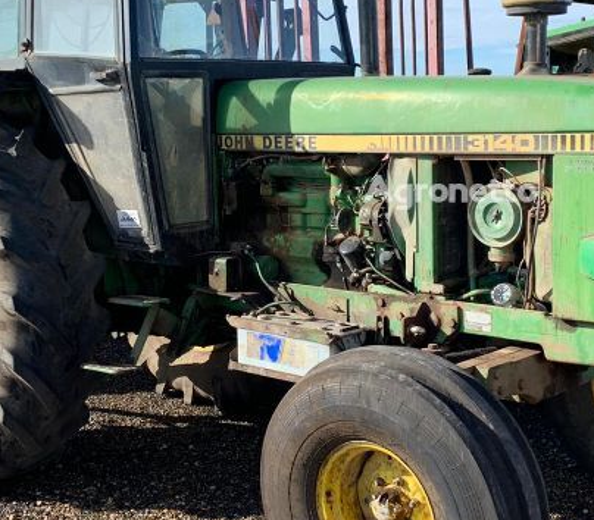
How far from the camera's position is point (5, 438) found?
4.04 m

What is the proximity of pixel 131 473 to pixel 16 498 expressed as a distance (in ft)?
1.63

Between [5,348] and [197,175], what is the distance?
3.43 ft

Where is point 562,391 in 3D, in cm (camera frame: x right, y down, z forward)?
(95, 47, 369)

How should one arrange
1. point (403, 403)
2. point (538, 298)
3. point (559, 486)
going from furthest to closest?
point (559, 486)
point (538, 298)
point (403, 403)

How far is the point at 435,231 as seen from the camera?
3.84m

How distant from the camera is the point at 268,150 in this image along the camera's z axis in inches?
166

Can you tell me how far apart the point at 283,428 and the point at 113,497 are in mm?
1235

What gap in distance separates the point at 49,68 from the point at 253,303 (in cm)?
131

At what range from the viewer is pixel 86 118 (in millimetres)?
4234

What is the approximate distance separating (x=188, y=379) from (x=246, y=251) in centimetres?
89

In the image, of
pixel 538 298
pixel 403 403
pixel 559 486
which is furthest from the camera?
pixel 559 486

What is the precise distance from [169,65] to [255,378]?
5.63 feet

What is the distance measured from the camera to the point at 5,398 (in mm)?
3975

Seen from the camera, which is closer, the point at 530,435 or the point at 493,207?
the point at 493,207

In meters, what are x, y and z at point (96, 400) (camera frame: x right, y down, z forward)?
(-1.07, 0.75, 5.52)

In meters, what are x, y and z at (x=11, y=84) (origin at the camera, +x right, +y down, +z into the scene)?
(-1.20, -0.74, 4.31)

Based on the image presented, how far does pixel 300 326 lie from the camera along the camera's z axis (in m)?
3.75

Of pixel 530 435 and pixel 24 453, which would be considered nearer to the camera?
pixel 24 453

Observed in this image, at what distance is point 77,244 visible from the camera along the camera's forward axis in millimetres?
4113

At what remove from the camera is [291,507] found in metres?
3.35

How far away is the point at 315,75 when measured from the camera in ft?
15.6

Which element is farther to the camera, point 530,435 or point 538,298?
point 530,435
